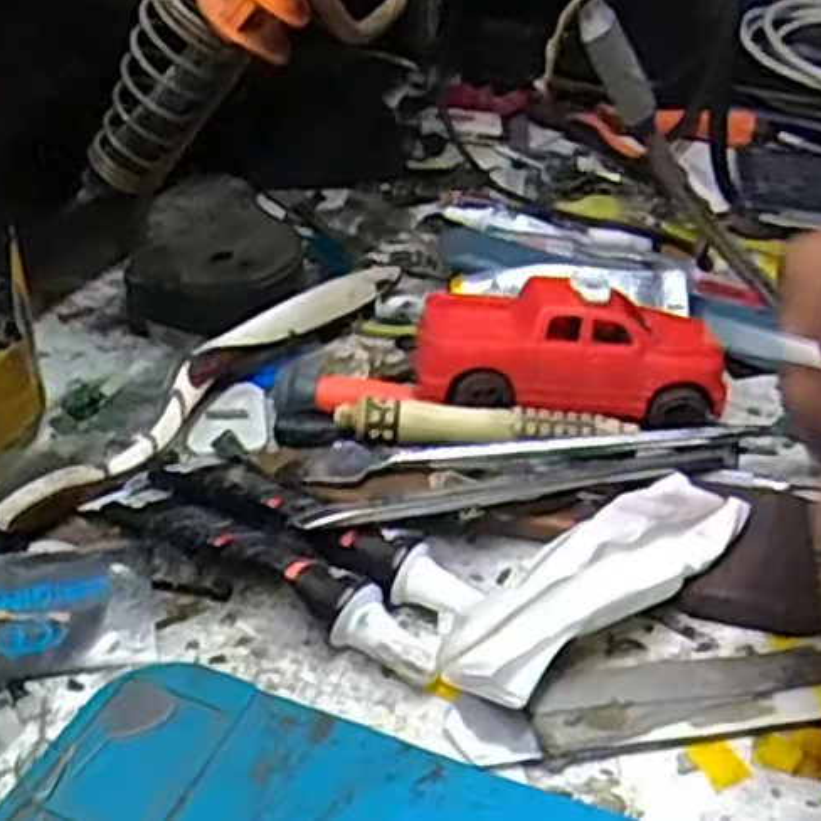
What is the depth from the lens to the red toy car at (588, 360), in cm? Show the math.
Opposite edges: (415, 333), (724, 366)
True size parallel to the image plane ≈ 9.5 cm
Size in the image = √((724 − 415)² + (366 − 333)²) = 311 px
Focal length ≈ 1120 px
Depth = focal length × true size / size in the image = 1120 × 9.5 / 311 = 34.2 cm
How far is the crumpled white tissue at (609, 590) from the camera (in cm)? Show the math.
Opposite edges: (453, 686), (714, 493)
True size parallel to the image plane ≈ 8.2 cm
Size in the image = √((714 − 453)² + (686 − 493)²) = 325 px
Depth = focal length × true size / size in the image = 1120 × 8.2 / 325 = 28.3 cm
